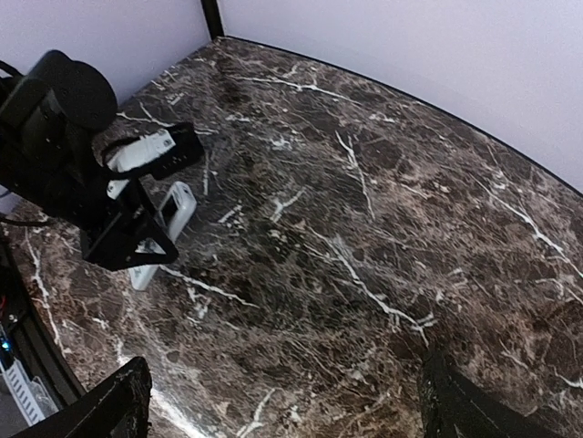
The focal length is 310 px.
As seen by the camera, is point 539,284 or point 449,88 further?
point 449,88

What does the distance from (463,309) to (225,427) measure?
0.309 meters

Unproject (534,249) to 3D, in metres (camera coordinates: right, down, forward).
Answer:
(0.366, 0.044, 0.351)

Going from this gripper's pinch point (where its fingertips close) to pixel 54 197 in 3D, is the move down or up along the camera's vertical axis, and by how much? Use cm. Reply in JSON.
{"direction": "up", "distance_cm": 7.0}

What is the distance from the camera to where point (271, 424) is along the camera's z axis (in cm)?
28.5

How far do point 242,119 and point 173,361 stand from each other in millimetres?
399

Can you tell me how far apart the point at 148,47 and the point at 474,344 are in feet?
2.795

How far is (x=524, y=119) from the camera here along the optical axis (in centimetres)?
41.3

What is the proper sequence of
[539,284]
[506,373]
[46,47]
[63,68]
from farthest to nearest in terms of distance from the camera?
[46,47], [539,284], [506,373], [63,68]

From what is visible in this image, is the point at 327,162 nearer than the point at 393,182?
No

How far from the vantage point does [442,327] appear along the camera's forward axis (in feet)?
1.051

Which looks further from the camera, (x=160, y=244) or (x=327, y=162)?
(x=327, y=162)

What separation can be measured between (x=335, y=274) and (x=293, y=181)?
150 mm

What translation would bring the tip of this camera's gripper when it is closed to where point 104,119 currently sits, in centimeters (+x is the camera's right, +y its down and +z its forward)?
(-11.8, -11.7, 8.1)

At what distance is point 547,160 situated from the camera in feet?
1.384

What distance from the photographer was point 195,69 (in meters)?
0.639

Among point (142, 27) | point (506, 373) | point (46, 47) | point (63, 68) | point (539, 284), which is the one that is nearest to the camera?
point (63, 68)

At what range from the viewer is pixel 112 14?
0.507m

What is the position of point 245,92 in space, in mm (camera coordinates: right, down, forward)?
(-73, -245, 569)

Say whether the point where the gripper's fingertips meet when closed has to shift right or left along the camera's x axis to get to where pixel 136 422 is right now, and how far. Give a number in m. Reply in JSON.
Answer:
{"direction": "left", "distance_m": 0.048}

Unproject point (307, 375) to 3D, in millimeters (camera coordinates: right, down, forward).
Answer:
(27, 170, 311)

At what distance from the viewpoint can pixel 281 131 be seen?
0.500 m

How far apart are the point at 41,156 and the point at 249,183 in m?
0.306

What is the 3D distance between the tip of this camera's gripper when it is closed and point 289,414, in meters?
0.251

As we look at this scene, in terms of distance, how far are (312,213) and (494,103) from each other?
388 millimetres

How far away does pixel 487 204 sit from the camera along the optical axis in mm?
396

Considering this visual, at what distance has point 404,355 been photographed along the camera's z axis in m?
0.310
